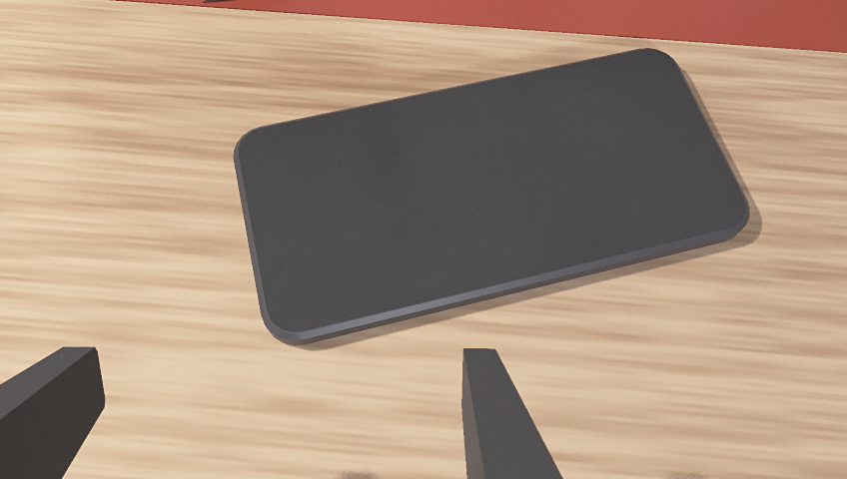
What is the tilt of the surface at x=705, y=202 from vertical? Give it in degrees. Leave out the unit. 90
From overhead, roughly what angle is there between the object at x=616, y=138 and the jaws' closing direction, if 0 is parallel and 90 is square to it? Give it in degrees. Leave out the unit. 15
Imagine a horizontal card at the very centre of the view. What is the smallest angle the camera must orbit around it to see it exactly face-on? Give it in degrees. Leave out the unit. 25
